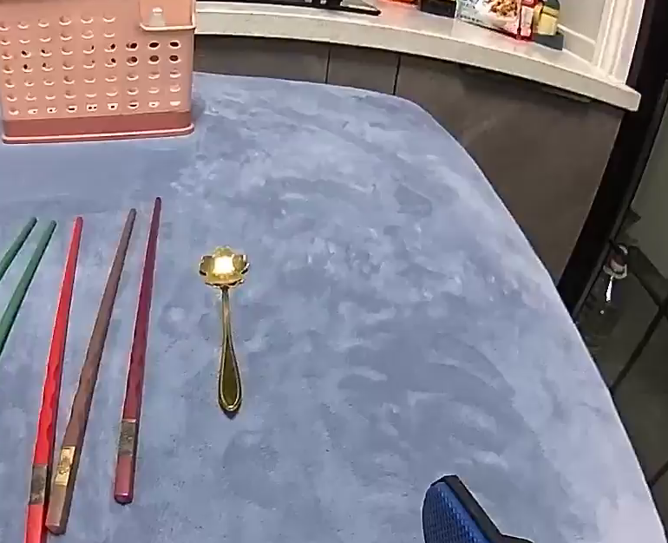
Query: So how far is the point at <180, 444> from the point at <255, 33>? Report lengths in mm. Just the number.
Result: 724
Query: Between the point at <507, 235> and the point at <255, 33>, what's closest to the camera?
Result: point at <507, 235>
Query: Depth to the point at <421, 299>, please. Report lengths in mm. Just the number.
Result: 333
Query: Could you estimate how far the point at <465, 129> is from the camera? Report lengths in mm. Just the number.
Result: 954
